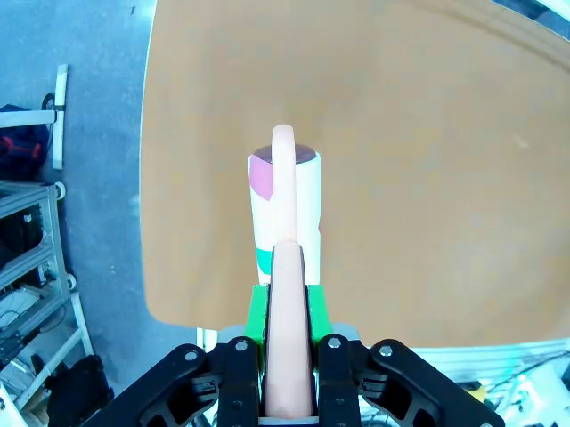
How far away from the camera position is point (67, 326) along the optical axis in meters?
1.534

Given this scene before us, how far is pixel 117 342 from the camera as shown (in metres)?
1.561

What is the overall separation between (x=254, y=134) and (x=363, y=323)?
338 mm

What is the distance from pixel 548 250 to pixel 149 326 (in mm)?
1671

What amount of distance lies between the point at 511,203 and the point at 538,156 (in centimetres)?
9.6

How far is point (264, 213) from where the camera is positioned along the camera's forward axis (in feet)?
0.595

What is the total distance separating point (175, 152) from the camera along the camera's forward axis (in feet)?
1.437

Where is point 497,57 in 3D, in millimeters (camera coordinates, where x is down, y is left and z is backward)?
(-246, -325, -372)

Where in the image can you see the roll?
[307,205]

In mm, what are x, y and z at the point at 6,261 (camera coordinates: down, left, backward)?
(202, 1285, -1083)

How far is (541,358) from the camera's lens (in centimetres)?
61.3

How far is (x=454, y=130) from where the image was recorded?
1.341 ft

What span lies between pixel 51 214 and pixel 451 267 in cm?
161.5

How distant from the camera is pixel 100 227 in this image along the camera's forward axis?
1.385 metres

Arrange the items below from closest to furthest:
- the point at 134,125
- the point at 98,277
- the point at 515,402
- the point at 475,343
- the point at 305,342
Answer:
the point at 305,342, the point at 475,343, the point at 515,402, the point at 134,125, the point at 98,277

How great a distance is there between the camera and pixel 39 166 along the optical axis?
1.323m

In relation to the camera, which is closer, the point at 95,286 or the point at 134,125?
the point at 134,125

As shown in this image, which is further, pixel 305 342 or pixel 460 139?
pixel 460 139
